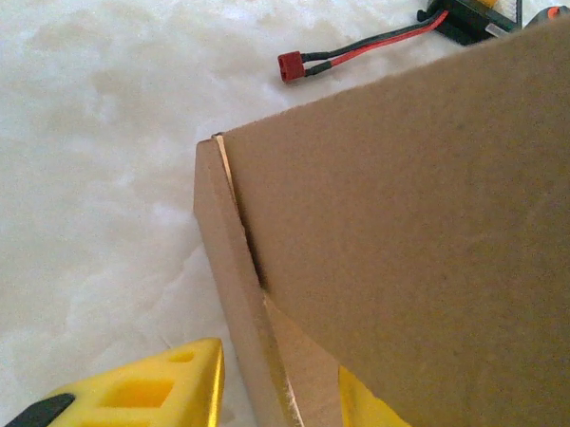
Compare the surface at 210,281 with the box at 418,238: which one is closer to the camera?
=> The box at 418,238 is nearer.
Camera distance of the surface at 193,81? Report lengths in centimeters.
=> Estimated at 18.3 cm.
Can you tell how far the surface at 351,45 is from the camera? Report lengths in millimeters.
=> The depth is 218 mm.
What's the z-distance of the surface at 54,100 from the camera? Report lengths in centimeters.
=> Somewhere near 15.6 cm.
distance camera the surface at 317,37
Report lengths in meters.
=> Roughly 0.226 m.
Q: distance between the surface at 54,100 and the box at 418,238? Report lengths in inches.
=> That's roughly 6.5 in.
